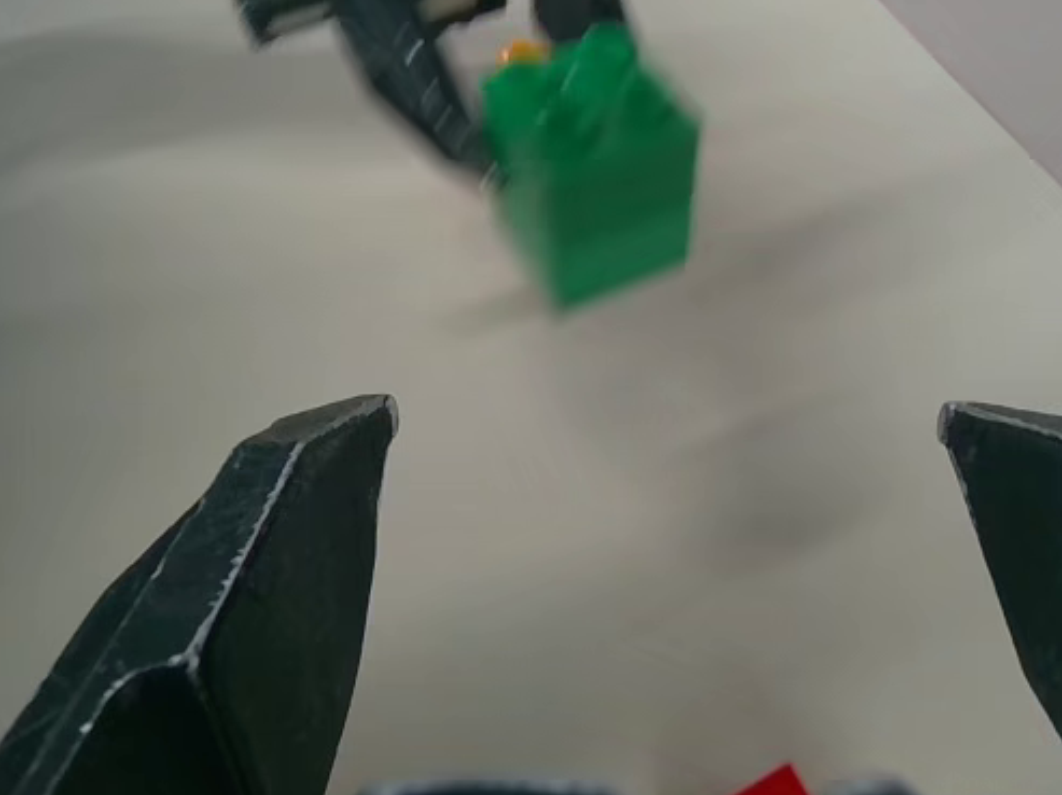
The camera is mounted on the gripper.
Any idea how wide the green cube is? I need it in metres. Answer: 0.049
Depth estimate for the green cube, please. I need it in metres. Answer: 0.177
